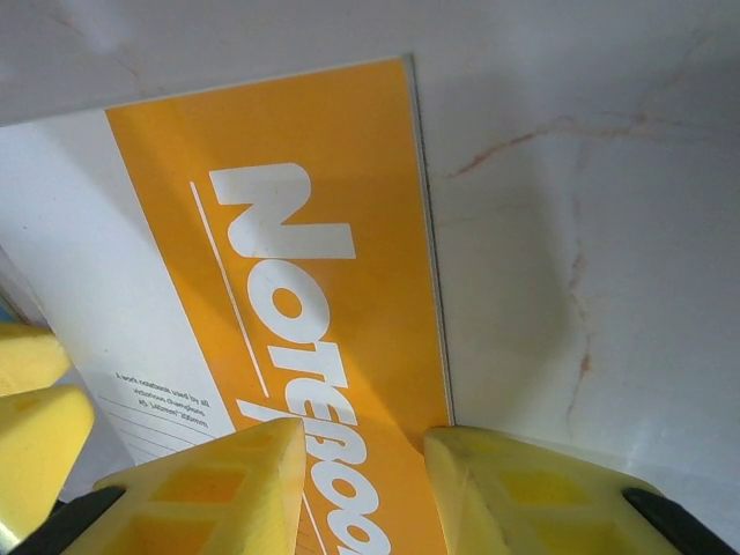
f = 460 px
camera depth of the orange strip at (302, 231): 0.08 metres.
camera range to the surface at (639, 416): 0.06 metres.
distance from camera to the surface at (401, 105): 0.06 metres.
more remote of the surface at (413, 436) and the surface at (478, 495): The surface at (413, 436).
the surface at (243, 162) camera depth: 0.08 metres.
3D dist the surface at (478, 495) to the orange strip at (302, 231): 0.05 metres.
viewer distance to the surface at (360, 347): 0.09 metres.
